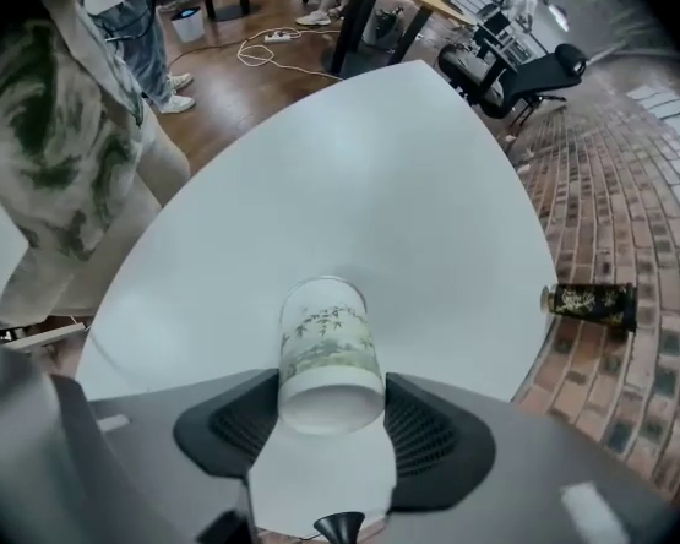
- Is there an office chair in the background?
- Yes, a black office chair is visible in the background.
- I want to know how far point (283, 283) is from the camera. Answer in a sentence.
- It's 0.16 meters away.
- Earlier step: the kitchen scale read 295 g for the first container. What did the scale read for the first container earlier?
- The scale read 295 g for the first container.
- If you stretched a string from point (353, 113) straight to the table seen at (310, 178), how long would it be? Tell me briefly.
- Close to 0.10 meters.
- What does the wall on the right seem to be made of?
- It seems to be made of brick.
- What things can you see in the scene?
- White tabletop, two decorated cylindrical containers, black chair, people, power strip, cables, brick wall, bin
